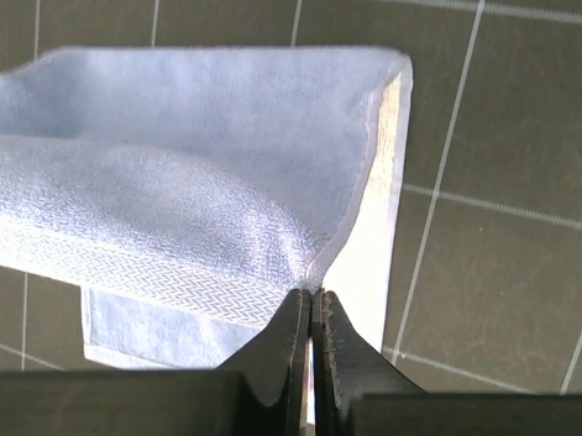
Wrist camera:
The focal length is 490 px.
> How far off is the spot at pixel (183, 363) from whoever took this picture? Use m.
The depth is 0.367m.
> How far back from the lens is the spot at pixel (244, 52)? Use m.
About 0.322m from the camera.
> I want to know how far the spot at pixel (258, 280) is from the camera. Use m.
The spot at pixel (258, 280) sits about 0.153m away.
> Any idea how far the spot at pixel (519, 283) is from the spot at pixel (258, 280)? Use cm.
Somewhere around 19.7cm.
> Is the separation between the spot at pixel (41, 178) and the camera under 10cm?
no
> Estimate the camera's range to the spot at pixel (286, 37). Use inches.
About 12.4in.
